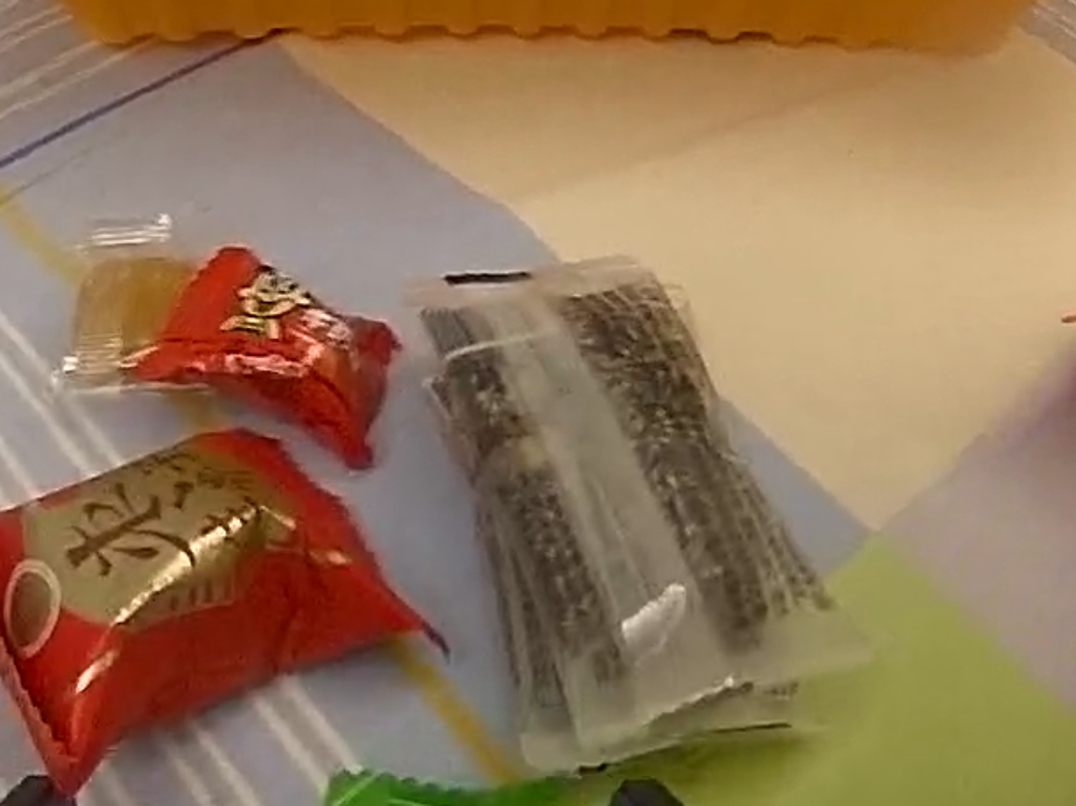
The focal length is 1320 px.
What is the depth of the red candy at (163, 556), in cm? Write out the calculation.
Physical size ≈ 3.4 cm
Opposite edges: (122, 466), (227, 693)
Size in pixels = √((227 − 122)² + (693 − 466)²) = 250 px
Distance from the camera = focal length × physical size / size in pixels = 1320 × 3.4 / 250 = 18.0 cm
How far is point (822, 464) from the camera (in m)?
0.206
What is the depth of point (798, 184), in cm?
24.7
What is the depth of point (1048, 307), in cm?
22.3
